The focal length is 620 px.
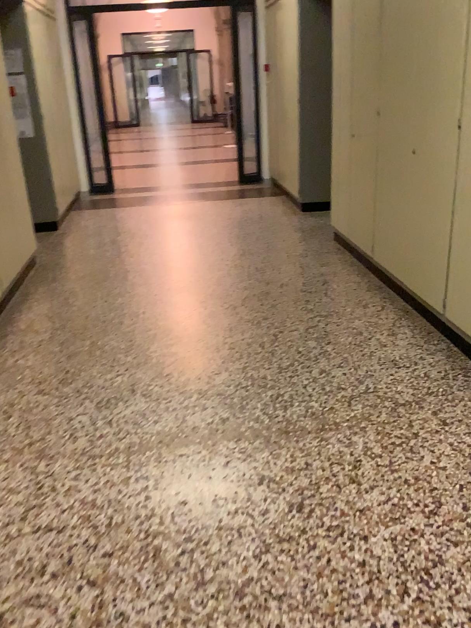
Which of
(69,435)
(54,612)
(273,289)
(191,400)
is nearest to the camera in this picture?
(54,612)

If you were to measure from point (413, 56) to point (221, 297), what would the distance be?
190 centimetres

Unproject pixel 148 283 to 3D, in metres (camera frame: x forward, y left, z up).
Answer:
(4.65, 0.65, 0.23)

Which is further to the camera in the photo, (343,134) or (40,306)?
(343,134)

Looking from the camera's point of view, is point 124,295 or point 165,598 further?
point 124,295

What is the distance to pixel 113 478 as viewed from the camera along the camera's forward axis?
2401 mm

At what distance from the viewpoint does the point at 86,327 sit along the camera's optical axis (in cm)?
391

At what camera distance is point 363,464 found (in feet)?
7.94

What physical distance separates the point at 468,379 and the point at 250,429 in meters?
1.12

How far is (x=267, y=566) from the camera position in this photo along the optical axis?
1924mm

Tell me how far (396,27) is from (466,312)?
188 cm

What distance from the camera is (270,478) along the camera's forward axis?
2.36m

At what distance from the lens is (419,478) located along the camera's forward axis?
2.31 meters

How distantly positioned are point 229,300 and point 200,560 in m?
2.44

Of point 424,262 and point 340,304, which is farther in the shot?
point 340,304

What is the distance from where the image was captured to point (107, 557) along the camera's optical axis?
1986 millimetres

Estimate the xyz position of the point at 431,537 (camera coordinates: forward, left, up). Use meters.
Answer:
(2.00, -0.63, -0.72)

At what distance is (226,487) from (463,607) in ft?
2.99

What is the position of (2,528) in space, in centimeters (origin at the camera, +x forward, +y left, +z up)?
(214, 81, -75)

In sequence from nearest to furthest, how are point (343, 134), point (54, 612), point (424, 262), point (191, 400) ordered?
point (54, 612), point (191, 400), point (424, 262), point (343, 134)

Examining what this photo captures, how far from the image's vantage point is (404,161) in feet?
12.5

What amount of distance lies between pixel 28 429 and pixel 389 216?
2675mm

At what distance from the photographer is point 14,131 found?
15.9ft
